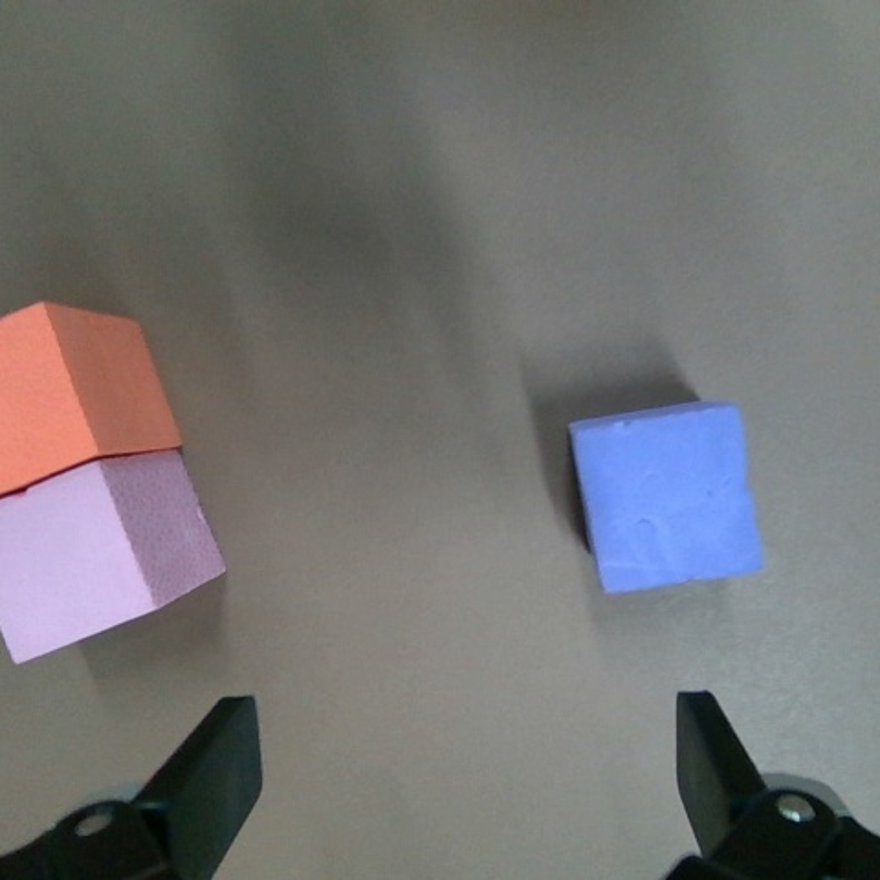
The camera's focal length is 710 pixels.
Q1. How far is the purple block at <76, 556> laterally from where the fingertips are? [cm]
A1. That's 15.0 centimetres to the left.

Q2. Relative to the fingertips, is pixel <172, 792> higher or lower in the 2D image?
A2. Pixel <172, 792> is lower in the 2D image.

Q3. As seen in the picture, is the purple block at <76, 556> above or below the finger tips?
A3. In the picture, the purple block at <76, 556> is above the finger tips.

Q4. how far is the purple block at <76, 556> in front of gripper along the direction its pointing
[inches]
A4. About 3.9 inches, forward only.

